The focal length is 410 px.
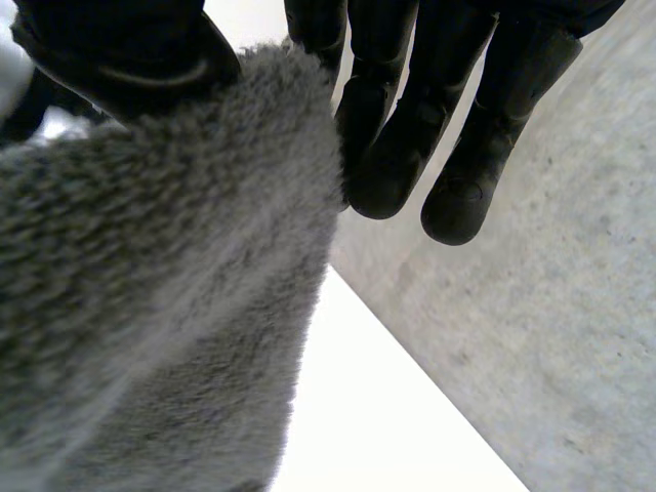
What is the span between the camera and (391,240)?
820 millimetres

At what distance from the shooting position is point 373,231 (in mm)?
840

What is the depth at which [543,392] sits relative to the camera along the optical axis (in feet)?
2.186

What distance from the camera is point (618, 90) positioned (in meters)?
0.631

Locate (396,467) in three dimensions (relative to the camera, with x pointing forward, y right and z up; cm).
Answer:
(52.6, 9.4, -29.5)

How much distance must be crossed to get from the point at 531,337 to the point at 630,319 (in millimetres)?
143

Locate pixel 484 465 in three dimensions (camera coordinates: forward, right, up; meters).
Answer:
(0.645, 0.258, -0.360)

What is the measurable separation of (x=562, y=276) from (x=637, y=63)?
348 millimetres

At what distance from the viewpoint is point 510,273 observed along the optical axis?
0.701m

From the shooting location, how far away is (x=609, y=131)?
635mm

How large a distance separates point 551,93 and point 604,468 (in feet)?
1.995

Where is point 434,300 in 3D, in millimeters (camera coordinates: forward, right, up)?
(769, 209, -111)

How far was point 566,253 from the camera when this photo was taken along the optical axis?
0.659 meters

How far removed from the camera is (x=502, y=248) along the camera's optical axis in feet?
2.329

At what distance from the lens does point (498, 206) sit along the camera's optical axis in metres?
0.716

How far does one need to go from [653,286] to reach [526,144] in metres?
0.293

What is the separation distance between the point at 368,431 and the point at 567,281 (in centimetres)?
40.4

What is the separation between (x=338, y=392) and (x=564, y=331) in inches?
15.18
